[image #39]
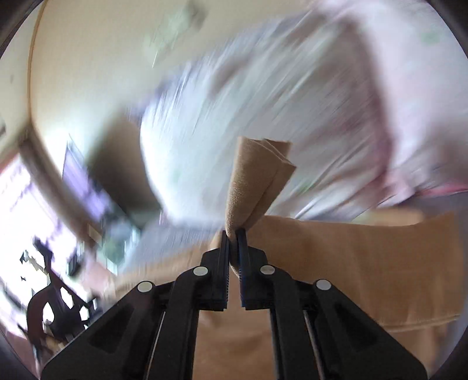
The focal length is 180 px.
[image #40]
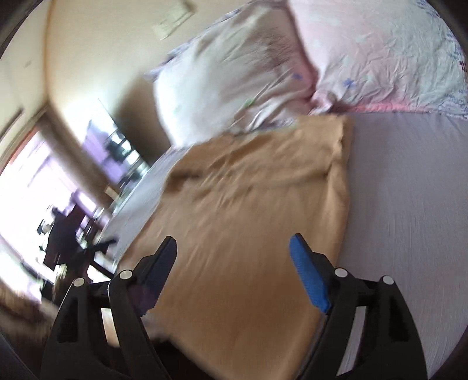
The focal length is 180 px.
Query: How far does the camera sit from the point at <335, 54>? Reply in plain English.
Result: Somewhere near 21.1 centimeters.
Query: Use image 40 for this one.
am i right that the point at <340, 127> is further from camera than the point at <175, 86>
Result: no
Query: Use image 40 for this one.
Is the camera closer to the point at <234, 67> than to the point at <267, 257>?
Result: no
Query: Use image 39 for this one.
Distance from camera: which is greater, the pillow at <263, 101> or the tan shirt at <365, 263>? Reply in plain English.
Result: The pillow, by depth.
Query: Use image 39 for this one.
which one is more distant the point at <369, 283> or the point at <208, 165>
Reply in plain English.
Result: The point at <208, 165> is the more distant one.
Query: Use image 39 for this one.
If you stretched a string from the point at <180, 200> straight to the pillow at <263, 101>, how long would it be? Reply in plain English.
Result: They're about 30.8 centimeters apart.
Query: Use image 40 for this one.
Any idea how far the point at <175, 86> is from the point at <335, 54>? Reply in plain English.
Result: About 41.5 centimeters apart.
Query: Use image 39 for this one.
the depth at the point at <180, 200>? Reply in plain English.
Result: It's 44.2 centimeters away.
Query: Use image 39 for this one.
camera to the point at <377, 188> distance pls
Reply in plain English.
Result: The depth is 23.8 centimeters.
